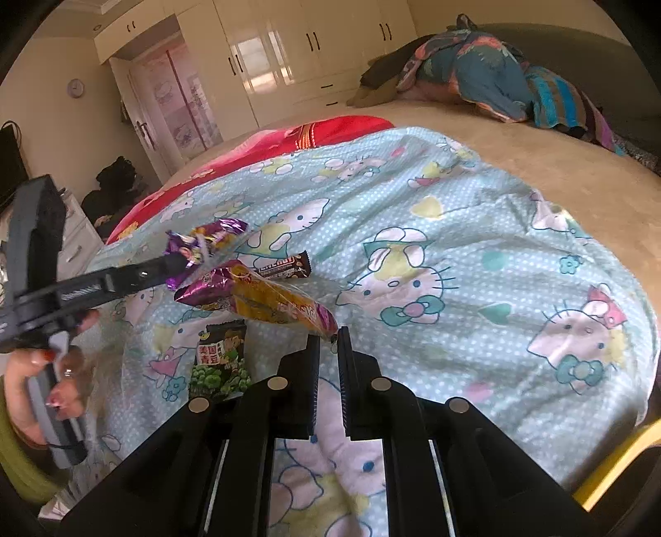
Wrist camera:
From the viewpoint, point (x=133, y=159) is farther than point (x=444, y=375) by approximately 154.2 centimeters.
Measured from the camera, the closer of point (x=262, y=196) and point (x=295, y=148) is point (x=262, y=196).
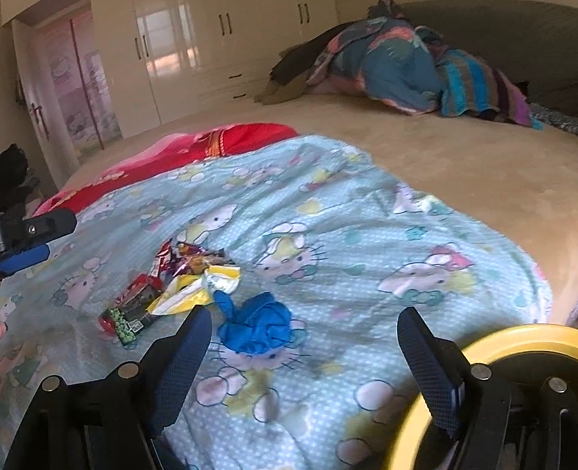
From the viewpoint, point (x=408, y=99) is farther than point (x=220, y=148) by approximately 15.1 centimeters.
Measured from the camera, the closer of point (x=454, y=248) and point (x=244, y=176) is point (x=454, y=248).
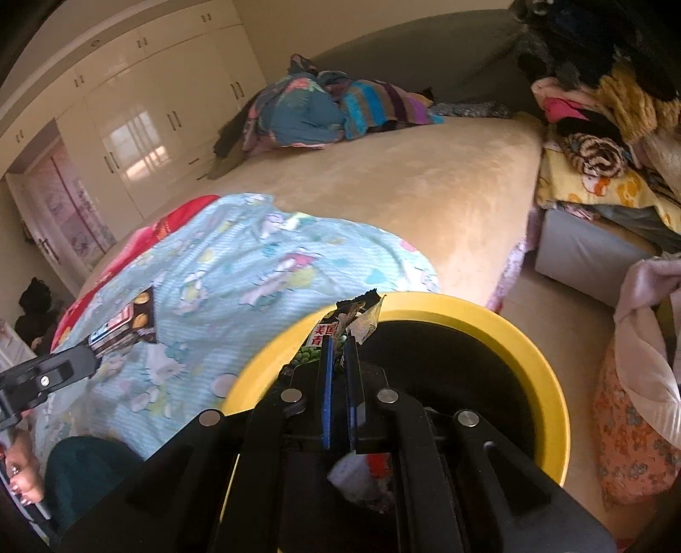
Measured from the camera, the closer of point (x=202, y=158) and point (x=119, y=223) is point (x=119, y=223).
